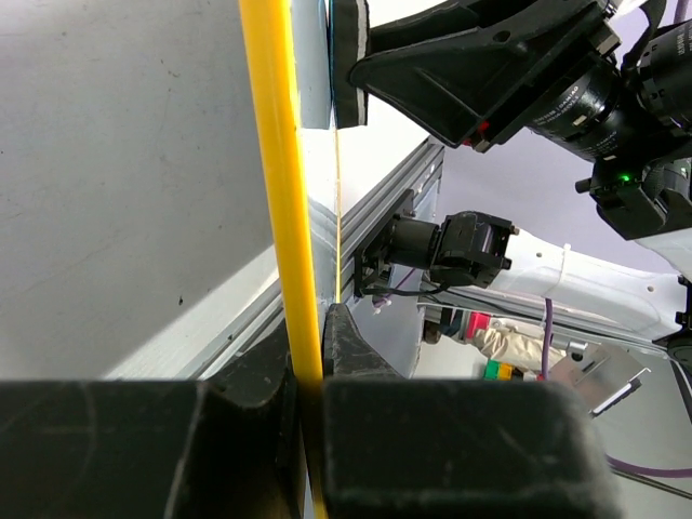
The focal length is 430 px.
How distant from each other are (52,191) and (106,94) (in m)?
0.045

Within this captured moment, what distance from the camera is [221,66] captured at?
223mm

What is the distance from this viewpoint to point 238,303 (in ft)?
0.953

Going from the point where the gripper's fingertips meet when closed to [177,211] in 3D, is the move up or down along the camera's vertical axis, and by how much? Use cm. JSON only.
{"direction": "up", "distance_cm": 4.4}

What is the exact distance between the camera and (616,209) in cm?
31.2

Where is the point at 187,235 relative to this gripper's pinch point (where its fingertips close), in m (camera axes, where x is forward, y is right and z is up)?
(0.079, -0.076, 0.032)

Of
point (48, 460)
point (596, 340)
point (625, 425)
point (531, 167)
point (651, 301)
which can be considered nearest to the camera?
point (48, 460)

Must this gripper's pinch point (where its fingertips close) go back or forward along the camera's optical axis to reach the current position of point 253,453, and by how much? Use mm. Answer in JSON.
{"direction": "back", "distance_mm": 97}

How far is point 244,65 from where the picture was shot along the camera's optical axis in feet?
0.786

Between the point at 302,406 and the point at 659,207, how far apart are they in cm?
32.7

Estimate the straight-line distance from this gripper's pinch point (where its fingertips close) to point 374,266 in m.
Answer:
0.372

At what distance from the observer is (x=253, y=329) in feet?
1.040

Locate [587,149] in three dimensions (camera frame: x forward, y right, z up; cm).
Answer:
(29.1, 17.3, 7.9)

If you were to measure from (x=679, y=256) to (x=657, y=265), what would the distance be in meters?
0.440

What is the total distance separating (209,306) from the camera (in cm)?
26.1

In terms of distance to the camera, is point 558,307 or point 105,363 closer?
point 105,363

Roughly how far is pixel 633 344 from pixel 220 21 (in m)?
0.881

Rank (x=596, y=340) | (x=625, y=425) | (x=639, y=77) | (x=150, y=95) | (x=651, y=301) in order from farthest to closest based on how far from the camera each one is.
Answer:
1. (x=625, y=425)
2. (x=596, y=340)
3. (x=651, y=301)
4. (x=639, y=77)
5. (x=150, y=95)

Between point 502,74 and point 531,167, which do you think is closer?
point 502,74

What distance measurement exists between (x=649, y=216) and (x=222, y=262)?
30.4cm

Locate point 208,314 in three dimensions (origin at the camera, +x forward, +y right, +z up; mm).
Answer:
(262, -80, -31)

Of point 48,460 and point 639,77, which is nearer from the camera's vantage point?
point 48,460

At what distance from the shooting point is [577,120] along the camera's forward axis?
0.864 feet

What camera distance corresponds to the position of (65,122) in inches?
6.15

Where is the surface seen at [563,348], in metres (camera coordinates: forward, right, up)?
(0.841, 0.451, -0.170)

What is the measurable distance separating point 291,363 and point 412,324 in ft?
2.818

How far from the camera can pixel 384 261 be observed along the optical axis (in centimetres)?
55.5
